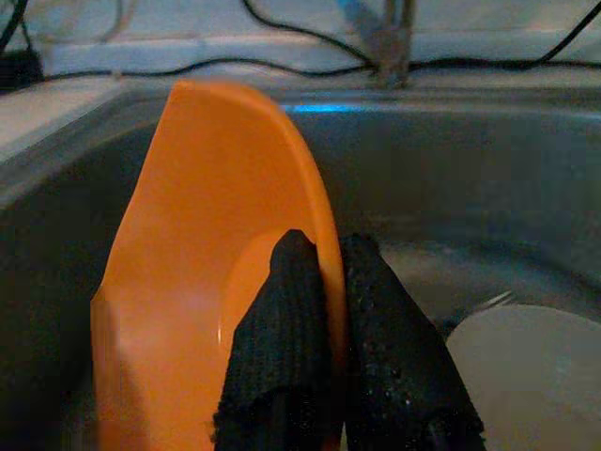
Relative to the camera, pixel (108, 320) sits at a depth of 0.219 metres.
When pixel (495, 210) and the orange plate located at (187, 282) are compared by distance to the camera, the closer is the orange plate located at (187, 282).
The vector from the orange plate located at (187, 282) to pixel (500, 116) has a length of 0.291 metres.
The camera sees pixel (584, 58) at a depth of 0.371 metres.
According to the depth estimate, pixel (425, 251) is 0.402 metres from the camera.
